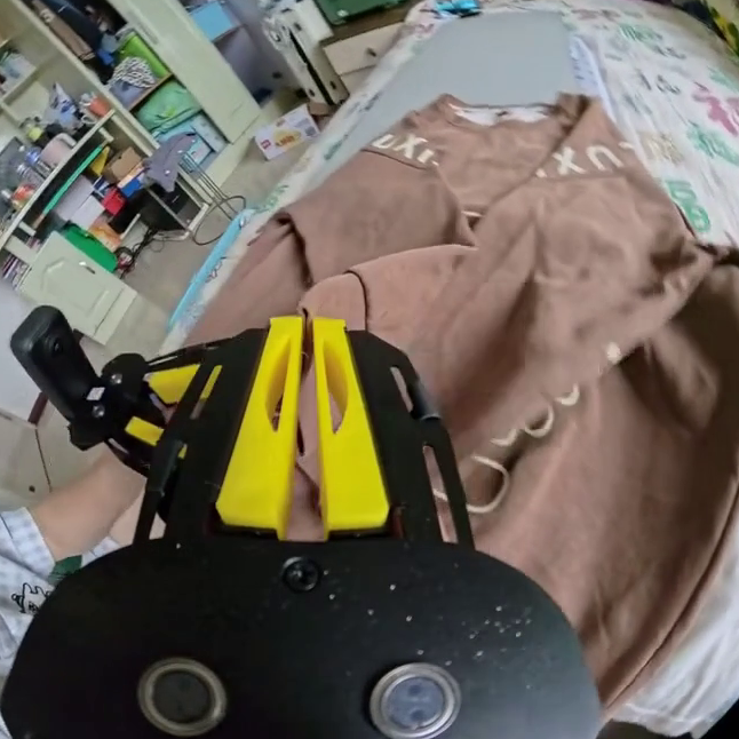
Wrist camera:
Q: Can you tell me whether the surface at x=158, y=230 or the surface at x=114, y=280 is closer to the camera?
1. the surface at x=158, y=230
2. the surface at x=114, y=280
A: 2
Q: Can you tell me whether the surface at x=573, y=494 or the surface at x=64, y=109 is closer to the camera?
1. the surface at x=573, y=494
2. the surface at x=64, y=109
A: 1
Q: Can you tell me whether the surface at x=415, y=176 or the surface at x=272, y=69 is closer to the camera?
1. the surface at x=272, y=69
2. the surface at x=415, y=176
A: 2
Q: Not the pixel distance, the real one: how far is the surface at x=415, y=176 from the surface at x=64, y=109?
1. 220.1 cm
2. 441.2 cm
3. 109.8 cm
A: 1
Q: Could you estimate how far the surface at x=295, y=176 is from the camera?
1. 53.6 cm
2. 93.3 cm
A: 1
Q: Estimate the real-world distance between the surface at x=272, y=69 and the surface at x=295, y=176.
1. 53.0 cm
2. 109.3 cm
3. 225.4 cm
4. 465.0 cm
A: 3
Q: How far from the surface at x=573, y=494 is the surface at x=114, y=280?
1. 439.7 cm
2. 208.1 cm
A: 2
